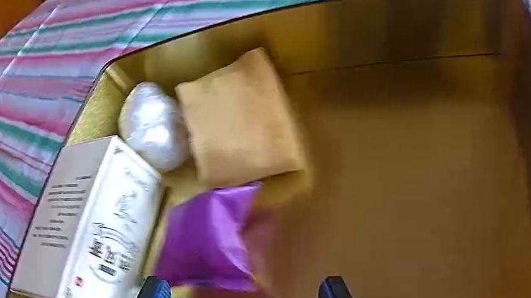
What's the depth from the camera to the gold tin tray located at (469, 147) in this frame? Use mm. 169
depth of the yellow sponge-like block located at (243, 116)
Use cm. 20.5
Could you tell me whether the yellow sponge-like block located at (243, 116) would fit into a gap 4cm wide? no
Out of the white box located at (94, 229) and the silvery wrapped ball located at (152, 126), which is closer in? white box
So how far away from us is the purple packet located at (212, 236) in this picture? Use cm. 16.9
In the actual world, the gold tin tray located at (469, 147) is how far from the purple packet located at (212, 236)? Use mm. 135
